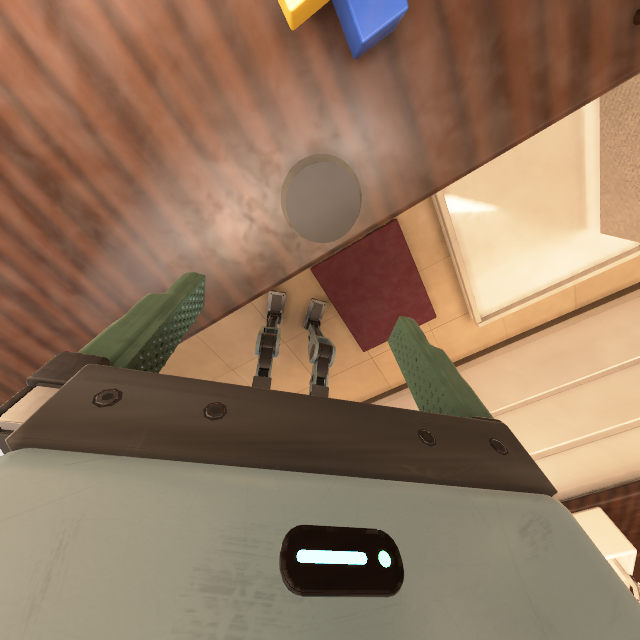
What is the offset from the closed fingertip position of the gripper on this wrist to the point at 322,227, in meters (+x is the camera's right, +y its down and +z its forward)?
(0.012, -0.114, 0.184)

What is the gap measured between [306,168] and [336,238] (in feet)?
0.289

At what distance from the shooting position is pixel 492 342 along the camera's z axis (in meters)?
1.666

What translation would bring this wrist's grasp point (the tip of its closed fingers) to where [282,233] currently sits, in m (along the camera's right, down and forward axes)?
(-0.047, -0.124, 0.238)

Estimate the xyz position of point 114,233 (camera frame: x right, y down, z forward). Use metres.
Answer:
(-0.297, -0.125, 0.379)

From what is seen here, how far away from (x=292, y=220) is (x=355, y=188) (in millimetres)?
85

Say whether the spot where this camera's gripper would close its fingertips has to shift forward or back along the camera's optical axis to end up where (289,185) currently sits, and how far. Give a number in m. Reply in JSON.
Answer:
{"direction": "forward", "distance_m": 0.157}

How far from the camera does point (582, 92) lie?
1.059 ft

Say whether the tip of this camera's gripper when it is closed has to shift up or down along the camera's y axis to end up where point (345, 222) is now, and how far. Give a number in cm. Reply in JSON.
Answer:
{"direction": "up", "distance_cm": 11.9}

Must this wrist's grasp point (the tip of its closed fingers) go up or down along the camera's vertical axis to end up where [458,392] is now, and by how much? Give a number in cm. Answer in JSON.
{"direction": "down", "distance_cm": 3.4}

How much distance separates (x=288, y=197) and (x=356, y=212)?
3.38 inches

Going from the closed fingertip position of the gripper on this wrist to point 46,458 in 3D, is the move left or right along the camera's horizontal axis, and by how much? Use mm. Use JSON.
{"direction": "left", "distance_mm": 34}

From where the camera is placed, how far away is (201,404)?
5.6 cm

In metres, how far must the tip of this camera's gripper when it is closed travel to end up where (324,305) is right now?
1.289

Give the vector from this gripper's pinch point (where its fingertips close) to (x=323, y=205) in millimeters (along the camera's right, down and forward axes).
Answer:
(13, -136, 171)

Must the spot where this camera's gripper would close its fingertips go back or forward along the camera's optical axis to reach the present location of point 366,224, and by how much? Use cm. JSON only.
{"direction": "forward", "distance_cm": 23.8}

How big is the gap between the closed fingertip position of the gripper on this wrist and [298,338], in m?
1.430

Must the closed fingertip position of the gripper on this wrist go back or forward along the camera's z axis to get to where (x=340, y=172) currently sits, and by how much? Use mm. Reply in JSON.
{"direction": "forward", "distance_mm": 153}

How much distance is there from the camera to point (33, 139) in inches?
12.54

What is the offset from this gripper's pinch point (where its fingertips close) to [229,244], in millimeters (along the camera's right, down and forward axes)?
(-128, -109, 243)
